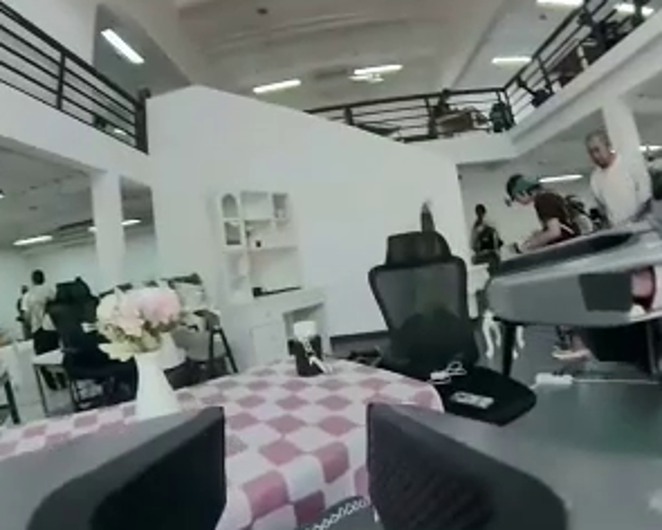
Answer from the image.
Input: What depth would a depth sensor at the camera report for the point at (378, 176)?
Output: About 3.97 m
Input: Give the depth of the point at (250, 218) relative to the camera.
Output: About 3.57 m
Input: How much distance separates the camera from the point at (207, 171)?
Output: About 3.82 m
